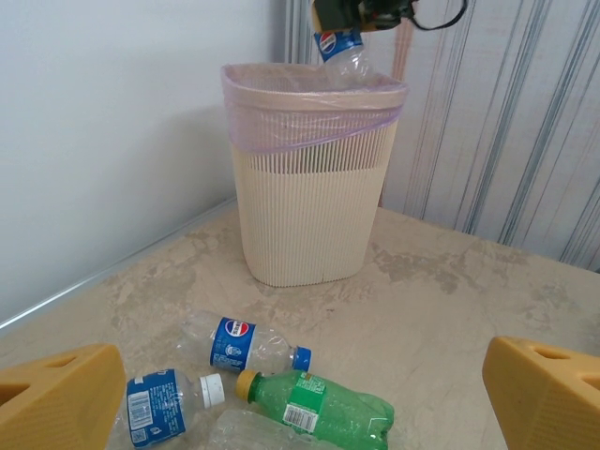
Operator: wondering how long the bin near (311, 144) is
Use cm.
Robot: 37.0
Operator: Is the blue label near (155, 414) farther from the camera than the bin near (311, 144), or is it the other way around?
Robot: bin
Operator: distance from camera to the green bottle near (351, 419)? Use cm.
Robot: 33.9
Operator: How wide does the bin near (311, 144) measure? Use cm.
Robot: 20.8
